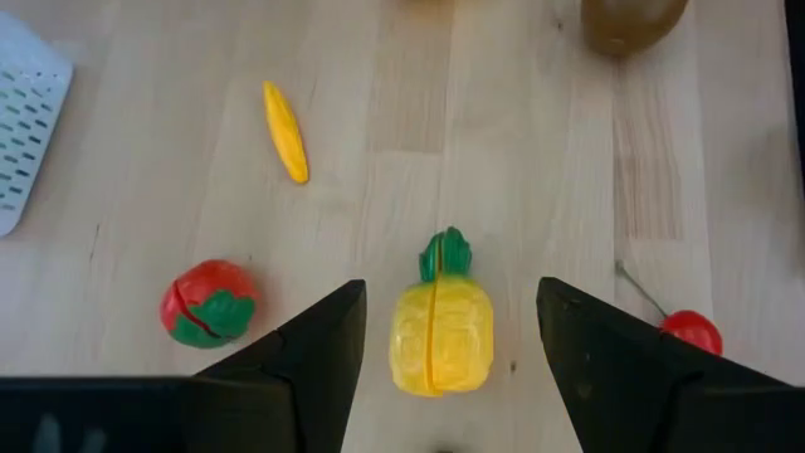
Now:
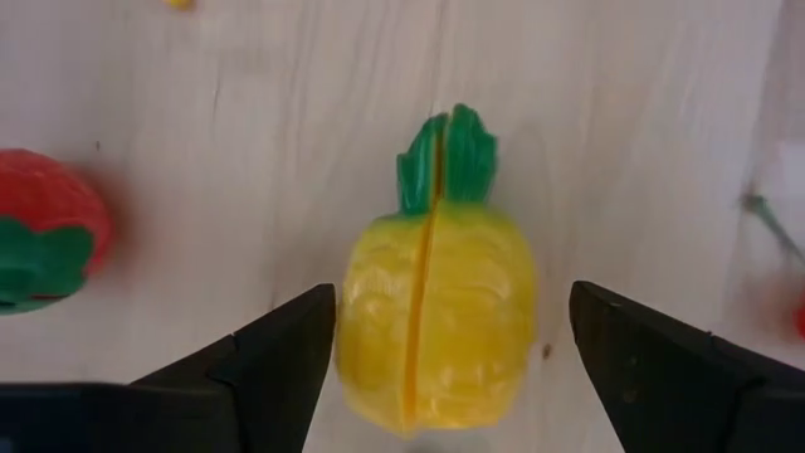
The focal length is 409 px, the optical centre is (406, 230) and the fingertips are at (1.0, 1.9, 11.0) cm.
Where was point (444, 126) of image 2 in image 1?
[442, 238]
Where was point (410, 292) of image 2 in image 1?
[427, 316]
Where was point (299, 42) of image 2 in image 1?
[362, 199]
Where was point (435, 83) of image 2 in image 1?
[437, 218]
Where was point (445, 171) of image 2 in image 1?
[443, 259]
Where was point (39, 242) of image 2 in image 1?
[237, 303]
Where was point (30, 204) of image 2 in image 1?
[234, 284]
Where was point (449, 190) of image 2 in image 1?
[445, 268]
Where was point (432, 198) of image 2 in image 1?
[437, 272]
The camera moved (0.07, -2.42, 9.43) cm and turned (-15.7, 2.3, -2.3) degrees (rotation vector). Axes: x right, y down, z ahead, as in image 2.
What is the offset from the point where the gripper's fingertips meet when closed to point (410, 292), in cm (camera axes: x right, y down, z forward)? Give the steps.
In image 1: (427, 316)
Lens distortion: small
Without the rotation = (427, 316) rotated by (15.7, -2.3, 2.3) degrees = (409, 203)
Disparity in y = 203 - 292 = -89 px
Pixels from centre = 203 - 230 = -27 px
Depth = (focal length * move down - pixels from centre * move ahead) / disparity = (409 * (-2.42) - (-27) * 9.43) / (-89) = (-989.78 - (-254.61)) / (-89) = -735.17 / (-89) = 8.3 cm
Right of the camera = (x - centre x) * depth / focal length = (410 - 406) * 8.3 / 409 = 0.1 cm
Down from the camera = (y - centre y) * depth / focal length = (292 - 230) * 8.3 / 409 = 1.3 cm
From the fingertips = (right, down, depth) - fingertips = (0.1, 1.3, 8.3) - (1.0, 1.9, 11.0) = (-0.9, -0.6, -2.7) cm
Is that point where the fingertips would close? maybe
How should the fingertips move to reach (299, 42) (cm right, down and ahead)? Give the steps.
In image 1: (362, 199)
Lens distortion: small
Without the rotation = (362, 199) rotated by (15.7, -2.3, 2.3) degrees = (346, 78)
Disparity in x = 346 - 299 = 47 px
Pixels from centre = 346 - 406 = -60 px
Depth = (focal length * move right - pixels from centre * move ahead) / disparity = (409 * 0.07 - (-60) * 9.43) / 47 = (28.63 - (-565.8)) / 47 = 594.43 / 47 = 12.6 cm
Right of the camera = (x - centre x) * depth / focal length = (299 - 406) * 12.6 / 409 = -3.3 cm
Down from the camera = (y - centre y) * depth / focal length = (42 - 230) * 12.6 / 409 = -5.8 cm
From the fingertips = (right, down, depth) - fingertips = (-3.3, -5.8, 12.6) - (1.0, 1.9, 11.0) = (-4.3, -7.7, 1.6) cm
Is that point where the fingertips would close? no
